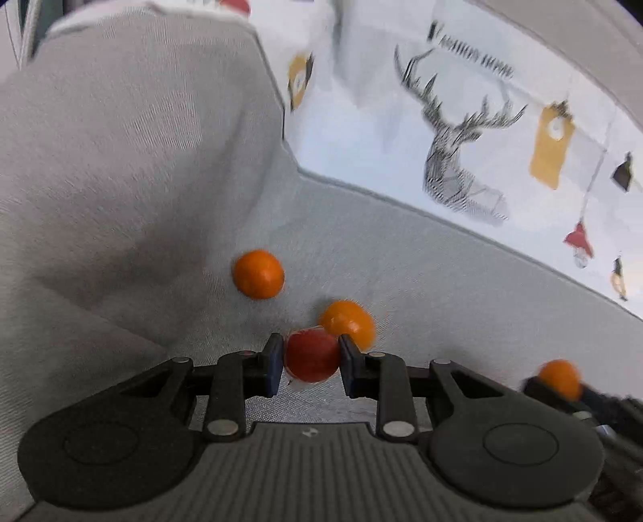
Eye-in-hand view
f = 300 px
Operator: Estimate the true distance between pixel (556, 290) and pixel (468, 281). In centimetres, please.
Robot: 15.5 centimeters.
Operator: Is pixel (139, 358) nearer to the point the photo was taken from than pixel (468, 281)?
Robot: Yep.
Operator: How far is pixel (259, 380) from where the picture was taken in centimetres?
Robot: 9.6 centimeters.
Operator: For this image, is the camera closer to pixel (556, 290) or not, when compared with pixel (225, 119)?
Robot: Nope.
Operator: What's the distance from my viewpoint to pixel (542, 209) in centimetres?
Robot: 32.0 centimeters.
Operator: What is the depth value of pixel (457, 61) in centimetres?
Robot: 27.7 centimeters.
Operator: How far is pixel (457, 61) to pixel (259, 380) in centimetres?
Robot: 40.1 centimeters.
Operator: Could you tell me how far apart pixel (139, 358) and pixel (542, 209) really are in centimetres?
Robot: 47.1 centimeters.
